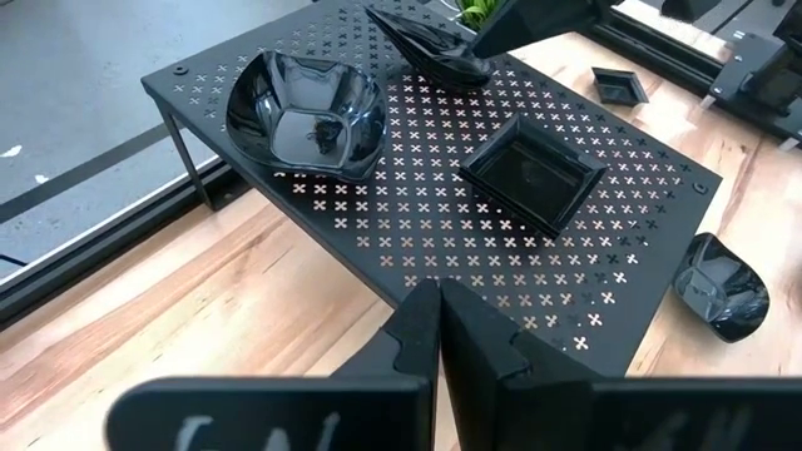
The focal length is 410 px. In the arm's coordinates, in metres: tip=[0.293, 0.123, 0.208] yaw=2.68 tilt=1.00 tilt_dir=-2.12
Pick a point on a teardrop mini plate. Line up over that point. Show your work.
Teardrop mini plate: at (425, 53)
Spot straight below the gripper: (403, 386)
Gap right in the picture ≈ 0.011 m
Gap up in the picture ≈ 0.207 m
Picture right, in the arm's axes = (cos(yaw), sin(yaw)) = (cos(2.68), sin(2.68)) = (-0.895, 0.445)
Picture up, in the arm's axes = (-sin(yaw), cos(yaw)) = (-0.445, -0.895)
Move = gap right * picture right + gap up * picture up = 0.011 * (-0.895, 0.445) + 0.207 * (-0.445, -0.895) = (-0.102, -0.180) m
Target = tip + move = (0.293, 0.123) + (-0.102, -0.180) = (0.191, -0.057) m
Distance to move = sqrt((-0.102)^2 + (-0.180)^2) = 0.207 m
Lined up already (within 0.02 m)? 0.207 >= 0.02, so no
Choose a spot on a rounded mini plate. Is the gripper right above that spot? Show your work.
Rounded mini plate: at (303, 112)
Spot straight below the gripper: (403, 386)
Gap right in the picture ≈ -0.063 m
Gap up in the picture ≈ 0.154 m
Picture right, in the arm's axes = (cos(yaw), sin(yaw)) = (cos(2.68), sin(2.68)) = (-0.895, 0.445)
Picture up, in the arm's axes = (-sin(yaw), cos(yaw)) = (-0.445, -0.895)
Move = gap right * picture right + gap up * picture up = -0.063 * (-0.895, 0.445) + 0.154 * (-0.445, -0.895) = (-0.012, -0.166) m
Target = tip + move = (0.293, 0.123) + (-0.012, -0.166) = (0.281, -0.043) m
Distance to move = sqrt((-0.012)^2 + (-0.166)^2) = 0.166 m
Lined up (within 0.02 m)? 0.166 >= 0.02, so no
